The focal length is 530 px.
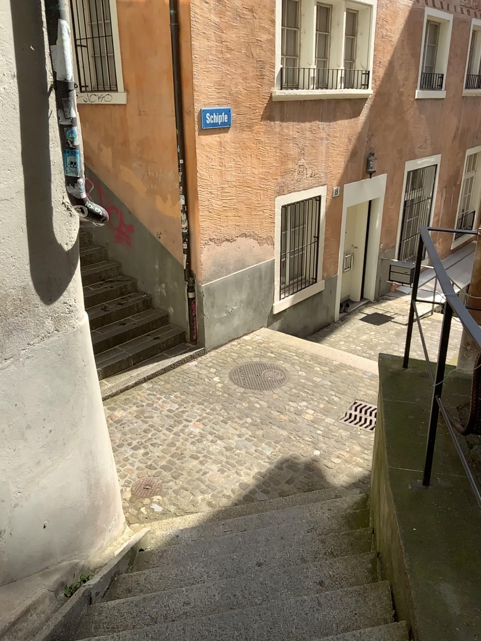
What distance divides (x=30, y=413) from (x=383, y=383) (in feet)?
6.61

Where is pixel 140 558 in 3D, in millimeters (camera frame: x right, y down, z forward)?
(-603, 1430, 3184)

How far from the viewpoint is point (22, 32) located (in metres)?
1.93

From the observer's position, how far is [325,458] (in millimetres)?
4941

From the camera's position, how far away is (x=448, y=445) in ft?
8.73

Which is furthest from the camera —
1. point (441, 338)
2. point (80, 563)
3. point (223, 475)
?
point (223, 475)

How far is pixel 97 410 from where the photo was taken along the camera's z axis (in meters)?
2.88

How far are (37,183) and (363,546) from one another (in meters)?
2.40

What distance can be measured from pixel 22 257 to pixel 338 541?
2190mm

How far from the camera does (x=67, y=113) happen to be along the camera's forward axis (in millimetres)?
2121

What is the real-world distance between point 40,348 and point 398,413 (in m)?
1.88

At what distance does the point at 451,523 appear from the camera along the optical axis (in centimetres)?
219

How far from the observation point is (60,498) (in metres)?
2.62

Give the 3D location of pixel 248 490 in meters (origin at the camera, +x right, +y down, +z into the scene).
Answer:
(0.05, 1.42, 4.40)

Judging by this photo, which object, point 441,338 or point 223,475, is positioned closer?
point 441,338

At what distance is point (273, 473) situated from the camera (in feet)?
15.6

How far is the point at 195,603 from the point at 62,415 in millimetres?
1074

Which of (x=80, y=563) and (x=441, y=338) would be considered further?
(x=80, y=563)

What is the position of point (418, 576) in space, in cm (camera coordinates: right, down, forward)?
(64, 94, 194)

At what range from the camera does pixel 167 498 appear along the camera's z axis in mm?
4309

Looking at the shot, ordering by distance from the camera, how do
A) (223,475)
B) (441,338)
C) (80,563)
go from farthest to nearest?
(223,475) > (80,563) > (441,338)

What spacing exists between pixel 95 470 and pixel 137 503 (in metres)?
1.47

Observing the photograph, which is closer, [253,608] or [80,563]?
[253,608]
